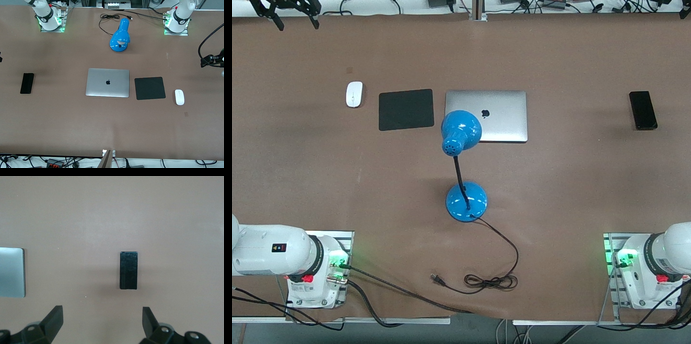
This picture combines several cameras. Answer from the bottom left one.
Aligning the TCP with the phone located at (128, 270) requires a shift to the right.
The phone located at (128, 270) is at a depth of 0.549 metres.
